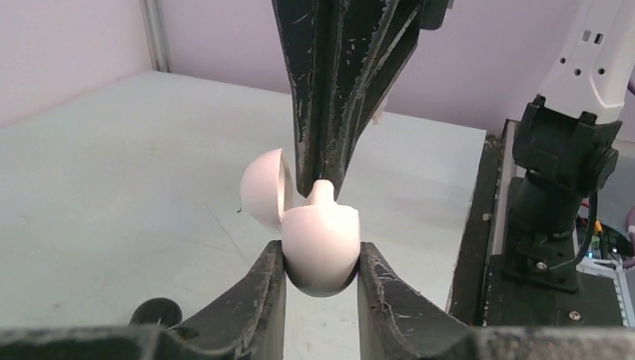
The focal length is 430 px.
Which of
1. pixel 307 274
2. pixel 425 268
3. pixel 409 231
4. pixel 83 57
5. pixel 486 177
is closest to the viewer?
pixel 307 274

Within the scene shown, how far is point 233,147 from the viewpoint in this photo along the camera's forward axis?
645mm

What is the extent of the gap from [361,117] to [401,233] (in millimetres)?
327

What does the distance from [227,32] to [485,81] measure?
1.659ft

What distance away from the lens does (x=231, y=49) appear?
891 millimetres

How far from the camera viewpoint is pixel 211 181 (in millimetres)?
564

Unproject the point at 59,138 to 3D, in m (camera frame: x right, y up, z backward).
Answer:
(-0.387, 0.062, -0.659)

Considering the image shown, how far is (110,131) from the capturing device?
2.247 ft

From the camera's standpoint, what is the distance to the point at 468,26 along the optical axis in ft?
2.279

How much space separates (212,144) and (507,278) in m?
0.447

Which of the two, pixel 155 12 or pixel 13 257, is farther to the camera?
pixel 155 12

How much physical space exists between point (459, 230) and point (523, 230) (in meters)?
0.068

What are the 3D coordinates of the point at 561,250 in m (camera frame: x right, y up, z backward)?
(0.254, -0.073, -0.432)

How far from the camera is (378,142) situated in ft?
2.192

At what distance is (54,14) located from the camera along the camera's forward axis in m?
0.734

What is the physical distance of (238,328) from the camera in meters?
0.076

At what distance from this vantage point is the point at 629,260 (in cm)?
42.9

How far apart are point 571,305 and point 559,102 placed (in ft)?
0.611

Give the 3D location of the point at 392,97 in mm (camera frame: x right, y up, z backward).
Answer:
(142, 154, -807)

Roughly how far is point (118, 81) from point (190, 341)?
3.002 ft

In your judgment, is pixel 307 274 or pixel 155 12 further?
pixel 155 12

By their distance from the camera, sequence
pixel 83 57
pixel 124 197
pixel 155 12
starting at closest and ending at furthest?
pixel 124 197
pixel 83 57
pixel 155 12

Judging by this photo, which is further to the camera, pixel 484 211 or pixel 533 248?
pixel 484 211
